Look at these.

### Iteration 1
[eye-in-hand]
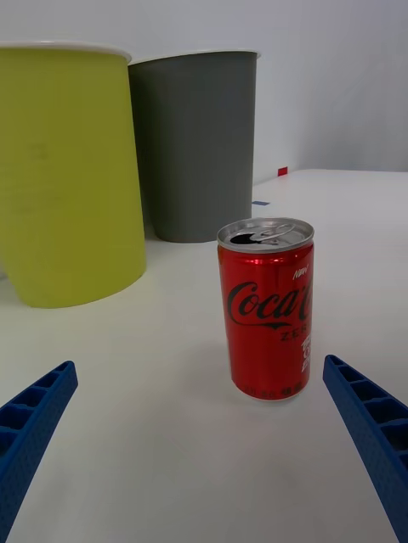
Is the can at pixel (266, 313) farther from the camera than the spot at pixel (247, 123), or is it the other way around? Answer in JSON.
{"result": "spot at pixel (247, 123)"}
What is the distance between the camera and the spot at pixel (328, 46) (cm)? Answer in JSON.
{"result_cm": 86.8}
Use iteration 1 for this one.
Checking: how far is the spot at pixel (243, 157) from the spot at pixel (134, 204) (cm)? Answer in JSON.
{"result_cm": 17.8}

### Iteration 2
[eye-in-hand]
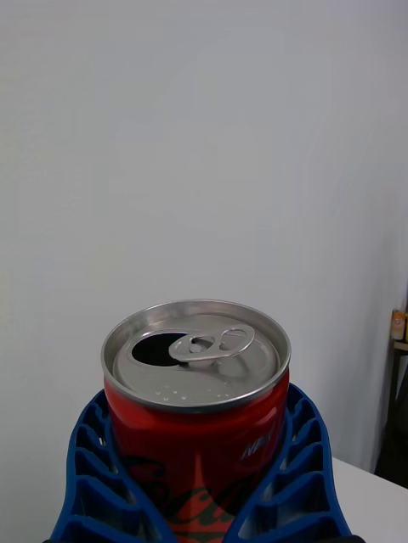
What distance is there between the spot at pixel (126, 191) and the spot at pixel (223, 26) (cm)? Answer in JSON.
{"result_cm": 20.6}
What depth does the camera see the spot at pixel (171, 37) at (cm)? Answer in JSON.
{"result_cm": 26.5}
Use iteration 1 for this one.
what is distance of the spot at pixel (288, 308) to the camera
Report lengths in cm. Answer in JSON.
{"result_cm": 17.4}
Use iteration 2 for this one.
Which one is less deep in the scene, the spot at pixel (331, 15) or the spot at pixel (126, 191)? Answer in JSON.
{"result": "spot at pixel (126, 191)"}
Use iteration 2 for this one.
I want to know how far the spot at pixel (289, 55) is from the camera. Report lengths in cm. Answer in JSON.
{"result_cm": 43.4}
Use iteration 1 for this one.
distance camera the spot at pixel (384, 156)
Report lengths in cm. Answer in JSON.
{"result_cm": 129.3}
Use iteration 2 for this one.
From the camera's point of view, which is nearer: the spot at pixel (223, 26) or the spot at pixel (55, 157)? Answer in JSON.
{"result": "spot at pixel (55, 157)"}
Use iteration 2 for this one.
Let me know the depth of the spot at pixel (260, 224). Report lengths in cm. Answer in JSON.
{"result_cm": 41.7}
